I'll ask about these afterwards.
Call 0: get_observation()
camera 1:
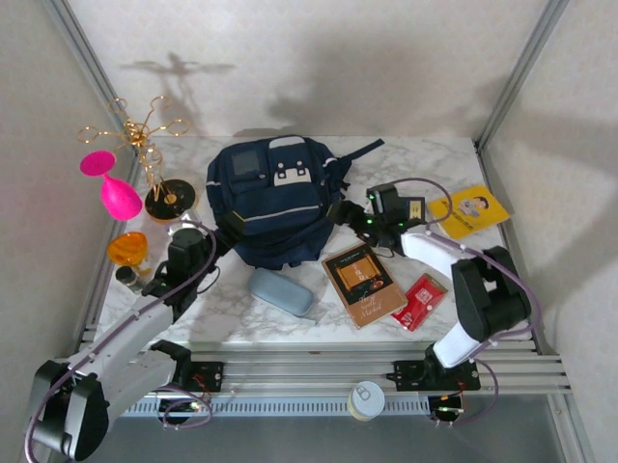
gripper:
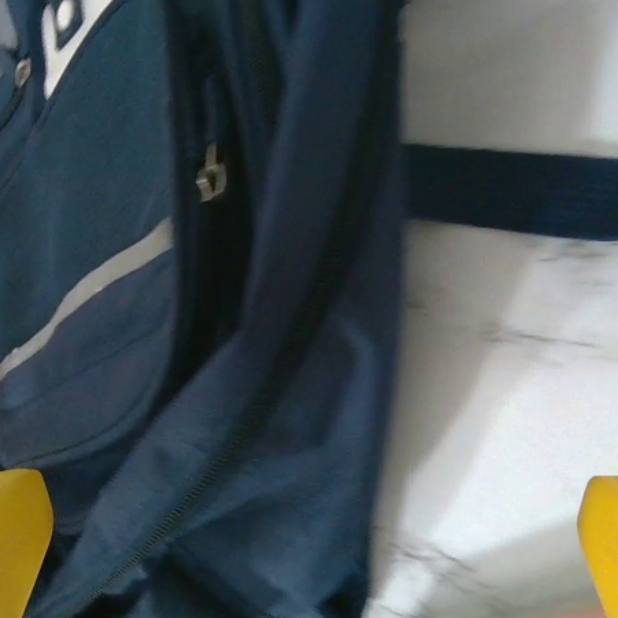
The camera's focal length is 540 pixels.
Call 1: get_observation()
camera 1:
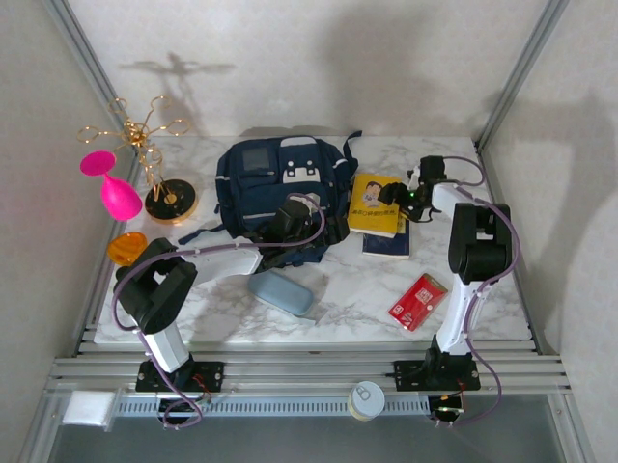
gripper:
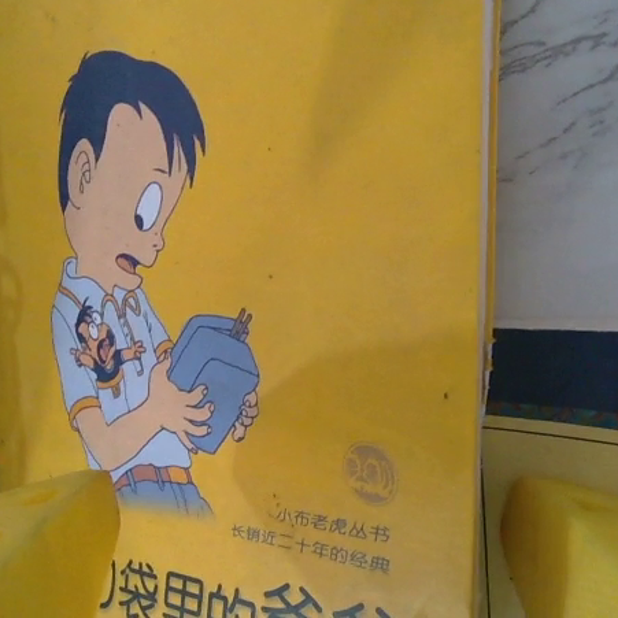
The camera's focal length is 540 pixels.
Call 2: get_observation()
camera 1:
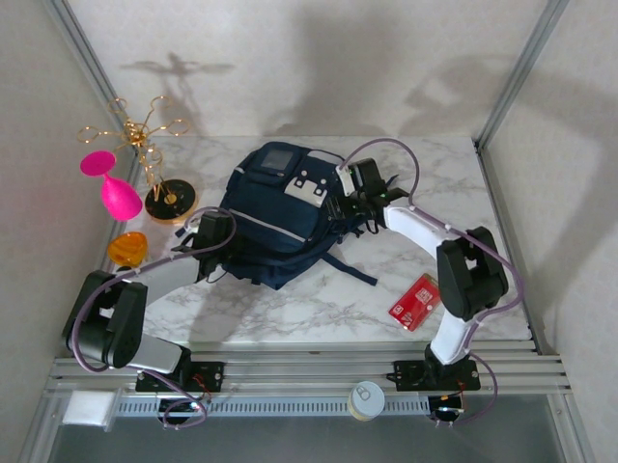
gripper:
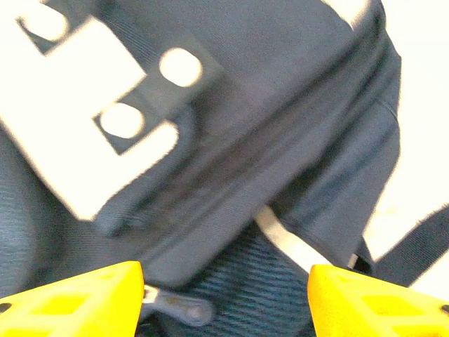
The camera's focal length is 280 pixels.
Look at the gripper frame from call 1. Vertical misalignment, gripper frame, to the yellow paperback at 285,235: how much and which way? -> 0.04 m up
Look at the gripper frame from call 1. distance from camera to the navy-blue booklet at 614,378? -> 0.08 m
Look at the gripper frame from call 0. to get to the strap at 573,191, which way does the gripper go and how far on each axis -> 0.07 m right; 0.04 m up; 0.08 m forward
